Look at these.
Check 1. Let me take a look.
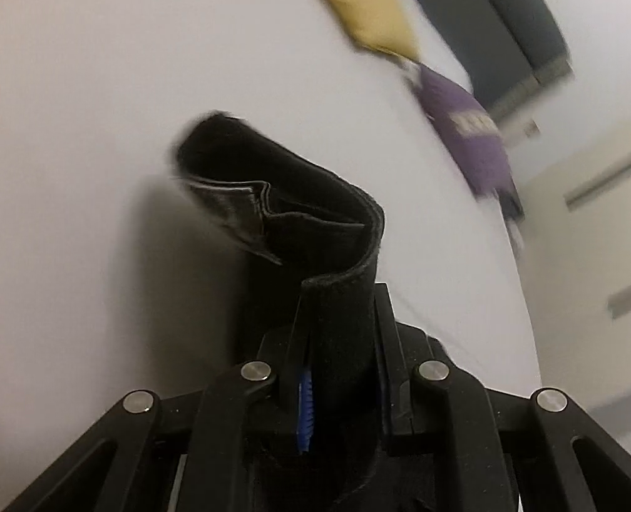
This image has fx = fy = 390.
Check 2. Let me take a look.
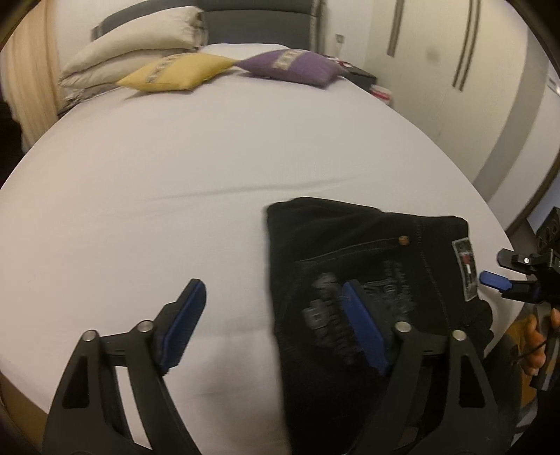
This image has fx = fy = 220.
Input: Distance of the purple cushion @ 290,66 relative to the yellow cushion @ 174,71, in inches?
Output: Around 17.8 inches.
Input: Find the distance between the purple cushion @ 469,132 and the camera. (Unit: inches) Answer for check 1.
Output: Roughly 41.3 inches.
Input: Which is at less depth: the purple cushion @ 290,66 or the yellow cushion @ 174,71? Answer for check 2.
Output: It looks like the yellow cushion is nearer.
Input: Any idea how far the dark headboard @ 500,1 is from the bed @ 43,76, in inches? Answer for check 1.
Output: Best guess: 87.4 inches.
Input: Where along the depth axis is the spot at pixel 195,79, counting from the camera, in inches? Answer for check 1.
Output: I'd estimate 13.4 inches.
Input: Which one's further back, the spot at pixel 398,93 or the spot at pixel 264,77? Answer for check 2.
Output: Looks like the spot at pixel 398,93.
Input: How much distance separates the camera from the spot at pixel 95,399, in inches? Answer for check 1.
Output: About 6.9 inches from the camera.
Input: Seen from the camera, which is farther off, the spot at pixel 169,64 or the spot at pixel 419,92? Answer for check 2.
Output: Looks like the spot at pixel 419,92.
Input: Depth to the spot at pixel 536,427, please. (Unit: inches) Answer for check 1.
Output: It's about 2.5 inches away.
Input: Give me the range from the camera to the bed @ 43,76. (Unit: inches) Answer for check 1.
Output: About 8.1 inches.
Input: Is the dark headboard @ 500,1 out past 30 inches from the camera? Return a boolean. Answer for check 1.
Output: True
